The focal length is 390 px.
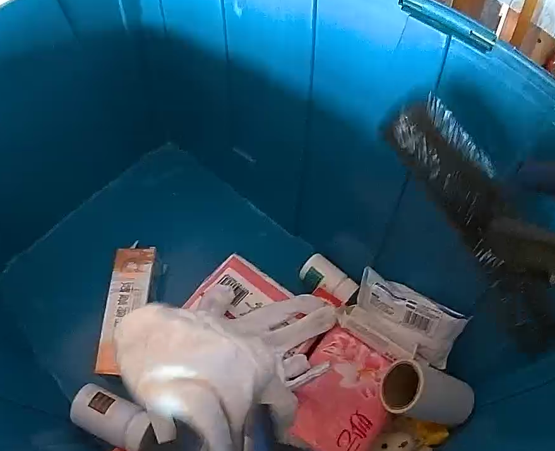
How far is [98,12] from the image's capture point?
1.162 ft

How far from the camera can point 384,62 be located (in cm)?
25.5

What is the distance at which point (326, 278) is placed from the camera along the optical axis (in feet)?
1.31

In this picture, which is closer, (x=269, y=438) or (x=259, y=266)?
(x=269, y=438)

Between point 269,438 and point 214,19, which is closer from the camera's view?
point 269,438

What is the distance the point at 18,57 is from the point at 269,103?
10.44 inches

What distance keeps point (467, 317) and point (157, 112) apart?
0.44m

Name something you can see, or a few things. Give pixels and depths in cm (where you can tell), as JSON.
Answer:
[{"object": "small white bottle", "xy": [107, 413], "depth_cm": 30.9}, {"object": "sealed white packet", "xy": [410, 318]}, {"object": "pink tissue pack", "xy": [341, 400]}, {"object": "white glove", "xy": [199, 369]}, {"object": "cardboard-cored roll", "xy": [426, 391]}]

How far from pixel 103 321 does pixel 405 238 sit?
313 mm

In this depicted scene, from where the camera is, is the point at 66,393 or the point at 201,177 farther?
the point at 201,177

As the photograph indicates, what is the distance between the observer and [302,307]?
0.36 metres

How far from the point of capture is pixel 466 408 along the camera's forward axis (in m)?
0.31

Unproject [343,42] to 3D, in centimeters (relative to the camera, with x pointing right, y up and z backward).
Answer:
(5.2, 13.9, -26.7)

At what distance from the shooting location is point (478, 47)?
20.1 centimetres

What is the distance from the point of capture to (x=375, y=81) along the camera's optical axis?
0.881ft

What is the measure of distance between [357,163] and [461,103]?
0.12 m

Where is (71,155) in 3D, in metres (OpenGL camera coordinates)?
(-0.246, 0.098, -0.425)

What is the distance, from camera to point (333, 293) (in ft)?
1.29
